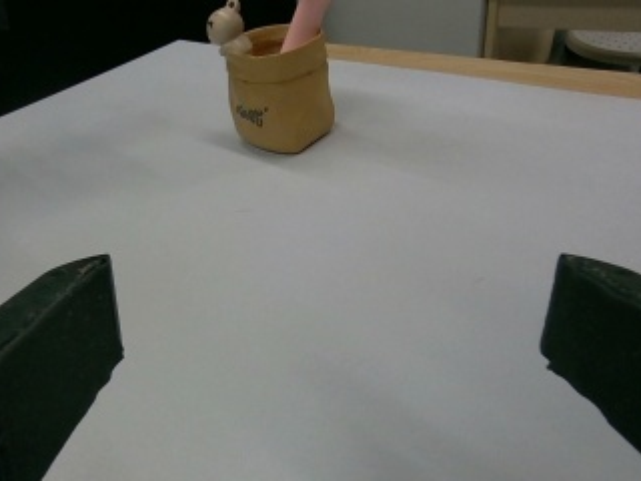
Checking: how far is the spot at pixel 493,361 from my camera right now?
Approx. 7.2 in
From the camera's point of view, is the pouch at 281,89 or the spot at pixel 365,41 farther away?
The spot at pixel 365,41
the spot at pixel 243,79 further from lens than the spot at pixel 177,317
Answer yes or no.
Yes
Now find how far the spot at pixel 493,361 is from the pouch at 281,89.
Approx. 8.7 in
distance from camera to the spot at pixel 387,363?
Approx. 7.4 in
The spot at pixel 437,55 is how far from the camera?
Approx. 20.0 in
